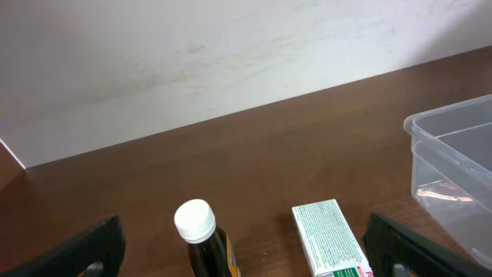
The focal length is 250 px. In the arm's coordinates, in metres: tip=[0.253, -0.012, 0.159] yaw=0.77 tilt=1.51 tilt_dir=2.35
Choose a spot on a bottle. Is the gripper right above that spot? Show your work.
Bottle: at (212, 258)
Where the gripper would land: below the image
Error right in the image ≈ -0.045 m
Error up in the image ≈ 0.052 m
Image right, in the arm's axes = (cos(yaw), sin(yaw)) = (cos(0.77), sin(0.77)) = (0.718, 0.696)
Image up, in the arm's axes = (-sin(yaw), cos(yaw)) = (-0.696, 0.718)
Move = error right × image right + error up × image up = -0.045 × (0.718, 0.696) + 0.052 × (-0.696, 0.718) = (-0.069, 0.006) m
New position = tip + move = (0.253, -0.012) + (-0.069, 0.006) = (0.184, -0.006) m
Distance to move = √((-0.069)² + 0.006²) = 0.069 m
Lined up (within 0.02 m)? 0.069 ≥ 0.02, so no
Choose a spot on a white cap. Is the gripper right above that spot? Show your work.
White cap: at (194, 215)
Where the gripper would land: below the image
Error right in the image ≈ -0.046 m
Error up in the image ≈ 0.059 m
Image right, in the arm's axes = (cos(yaw), sin(yaw)) = (cos(0.77), sin(0.77)) = (0.718, 0.696)
Image up, in the arm's axes = (-sin(yaw), cos(yaw)) = (-0.696, 0.718)
Move = error right × image right + error up × image up = -0.046 × (0.718, 0.696) + 0.059 × (-0.696, 0.718) = (-0.074, 0.010) m
New position = tip + move = (0.253, -0.012) + (-0.074, 0.010) = (0.179, -0.002) m
Distance to move = √((-0.074)² + 0.010²) = 0.075 m
Lined up (within 0.02 m)? 0.075 ≥ 0.02, so no
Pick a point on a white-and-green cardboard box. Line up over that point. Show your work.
White-and-green cardboard box: at (334, 253)
Where the gripper would land: below the image
Error right in the image ≈ 0.052 m
Error up in the image ≈ 0.084 m
Image right, in the arm's axes = (cos(yaw), sin(yaw)) = (cos(0.77), sin(0.77)) = (0.718, 0.696)
Image up, in the arm's axes = (-sin(yaw), cos(yaw)) = (-0.696, 0.718)
Move = error right × image right + error up × image up = 0.052 × (0.718, 0.696) + 0.084 × (-0.696, 0.718) = (-0.021, 0.097) m
New position = tip + move = (0.253, -0.012) + (-0.021, 0.097) = (0.232, 0.085) m
Distance to move = √((-0.021)² + 0.097²) = 0.099 m
Lined up before moving (within 0.02 m)? 0.099 ≥ 0.02, so no
